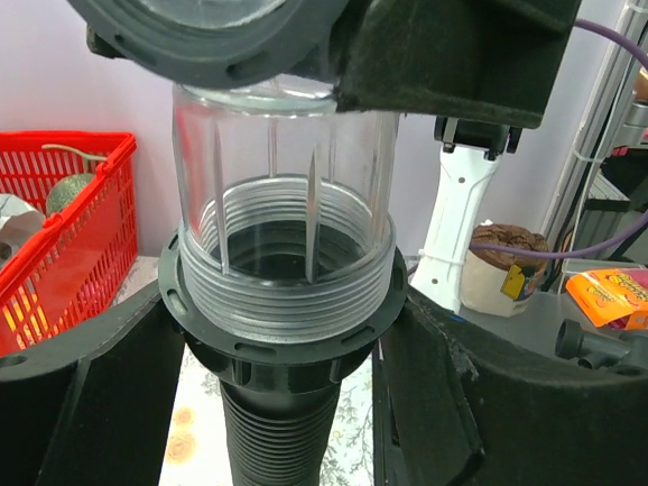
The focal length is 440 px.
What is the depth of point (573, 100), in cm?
65.2
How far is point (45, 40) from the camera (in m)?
0.711
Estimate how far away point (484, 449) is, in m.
0.068
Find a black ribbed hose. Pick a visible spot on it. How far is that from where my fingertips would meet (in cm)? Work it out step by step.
Where the fingertips would meet: pixel (284, 280), depth ≈ 14.9 cm
Black ribbed hose: pixel (278, 433), depth ≈ 13.3 cm
Ahead = object depth − fingertip depth = 13.3 − 14.9 = -1.6 cm
Right of the fingertips ≈ -0.2 cm
Down from the fingertips ≈ 4.5 cm
Total distance = √(ahead² + right² + down²) = √((-1.6)² + (-0.2)² + 4.5²) = 4.8 cm
